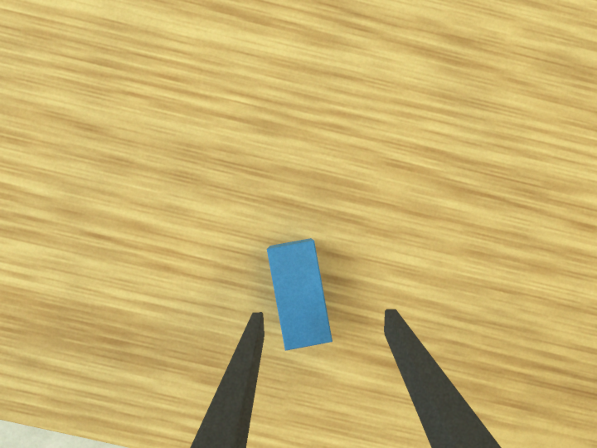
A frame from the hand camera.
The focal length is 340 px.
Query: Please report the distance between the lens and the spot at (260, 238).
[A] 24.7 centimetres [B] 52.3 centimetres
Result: A
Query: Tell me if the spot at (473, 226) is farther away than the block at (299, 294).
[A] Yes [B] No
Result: A
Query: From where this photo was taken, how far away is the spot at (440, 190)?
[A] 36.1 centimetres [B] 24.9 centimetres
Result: B
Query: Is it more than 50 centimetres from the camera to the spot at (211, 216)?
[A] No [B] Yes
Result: A
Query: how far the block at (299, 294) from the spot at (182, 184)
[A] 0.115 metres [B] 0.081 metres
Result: A
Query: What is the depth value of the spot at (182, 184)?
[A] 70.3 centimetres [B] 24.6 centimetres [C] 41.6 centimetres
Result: B
